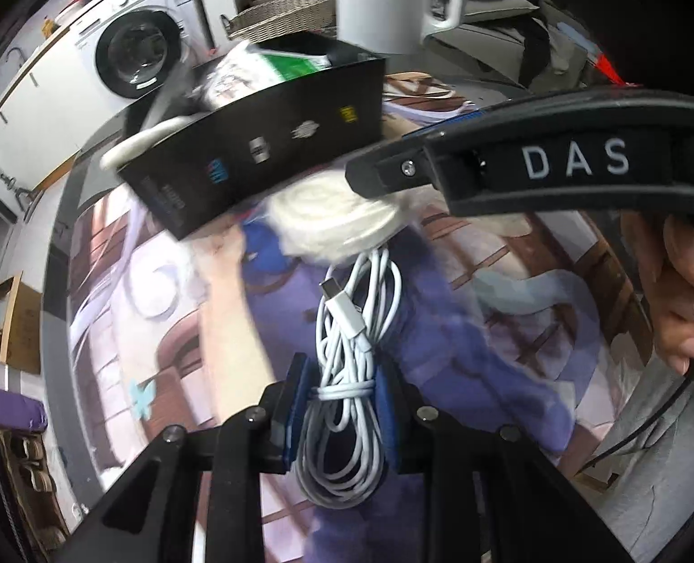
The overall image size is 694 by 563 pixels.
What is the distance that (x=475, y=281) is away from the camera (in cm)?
15.2

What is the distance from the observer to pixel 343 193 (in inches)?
5.06

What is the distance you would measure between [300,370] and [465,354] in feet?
0.29

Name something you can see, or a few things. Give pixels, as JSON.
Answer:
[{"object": "bundled white cable", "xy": [344, 377]}]

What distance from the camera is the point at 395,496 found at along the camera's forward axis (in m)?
0.11

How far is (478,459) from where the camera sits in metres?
0.06

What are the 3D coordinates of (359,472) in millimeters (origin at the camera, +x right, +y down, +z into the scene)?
(6, 84, 101)

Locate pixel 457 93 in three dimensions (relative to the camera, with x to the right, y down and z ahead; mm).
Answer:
(127, -217, 245)

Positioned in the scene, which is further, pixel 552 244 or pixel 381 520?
pixel 552 244

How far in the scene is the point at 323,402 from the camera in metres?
0.12

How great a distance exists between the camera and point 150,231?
0.17m

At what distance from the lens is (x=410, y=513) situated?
0.330 ft

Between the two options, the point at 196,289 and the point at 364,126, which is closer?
the point at 196,289

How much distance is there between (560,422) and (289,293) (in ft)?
0.60

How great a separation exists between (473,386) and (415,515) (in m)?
0.08

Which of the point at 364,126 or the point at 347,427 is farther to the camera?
the point at 364,126

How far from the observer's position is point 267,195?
18.0cm

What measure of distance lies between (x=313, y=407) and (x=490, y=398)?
0.09 metres
